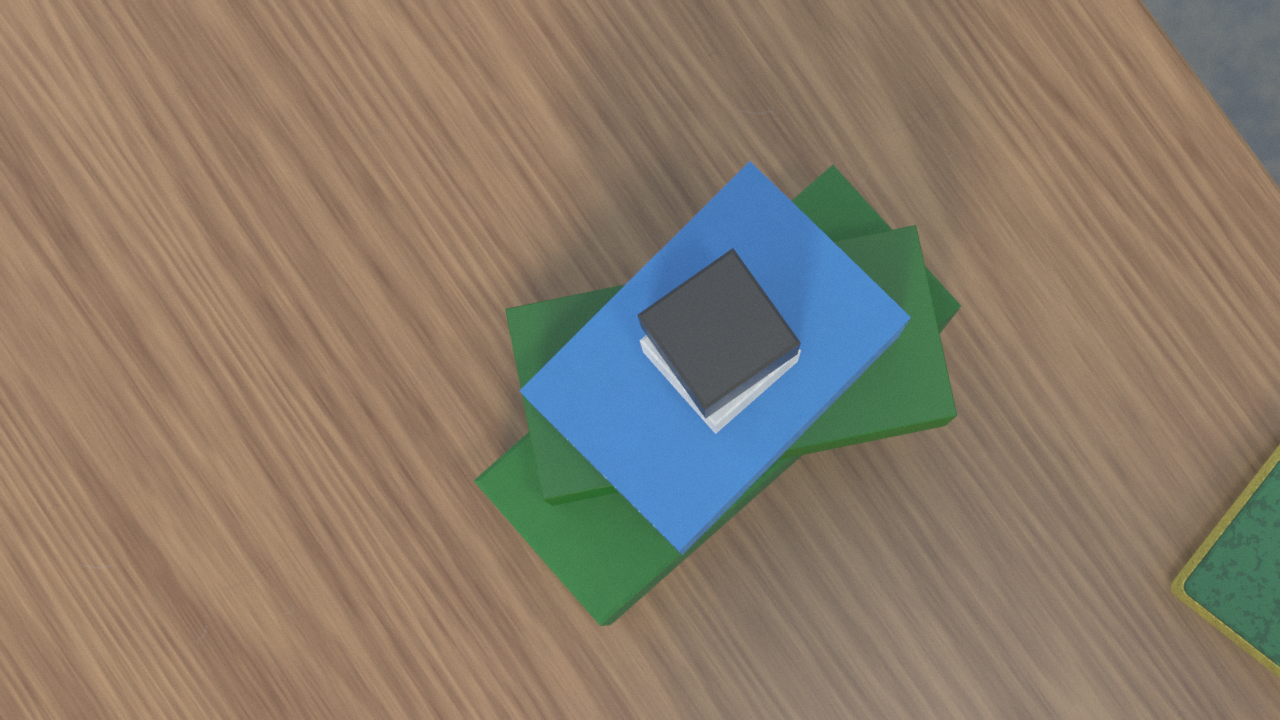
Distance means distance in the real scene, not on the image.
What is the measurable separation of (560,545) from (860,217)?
0.138m

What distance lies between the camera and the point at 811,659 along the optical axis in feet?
2.714

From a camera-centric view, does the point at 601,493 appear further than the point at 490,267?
No

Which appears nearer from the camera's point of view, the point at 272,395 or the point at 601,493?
the point at 601,493

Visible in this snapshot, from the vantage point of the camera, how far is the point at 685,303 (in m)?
0.615

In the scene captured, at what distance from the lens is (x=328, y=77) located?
0.853 m

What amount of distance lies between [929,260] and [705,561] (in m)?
0.128

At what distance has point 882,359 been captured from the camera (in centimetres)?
72.0

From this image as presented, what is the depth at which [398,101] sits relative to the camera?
0.851 m

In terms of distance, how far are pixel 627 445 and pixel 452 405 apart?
18.0 cm

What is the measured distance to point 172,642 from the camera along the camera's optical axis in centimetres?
83.5

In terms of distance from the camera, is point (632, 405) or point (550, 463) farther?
point (550, 463)

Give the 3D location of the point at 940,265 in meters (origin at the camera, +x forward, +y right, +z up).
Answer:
(0.839, 0.102, 0.032)

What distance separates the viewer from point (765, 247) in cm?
67.5

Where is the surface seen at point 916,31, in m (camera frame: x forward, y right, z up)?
(0.848, 0.095, 0.113)

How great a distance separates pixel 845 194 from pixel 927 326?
0.065 m

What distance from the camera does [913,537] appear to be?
83.0 centimetres

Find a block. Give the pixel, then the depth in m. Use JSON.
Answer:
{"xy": [655, 417], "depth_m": 0.671}
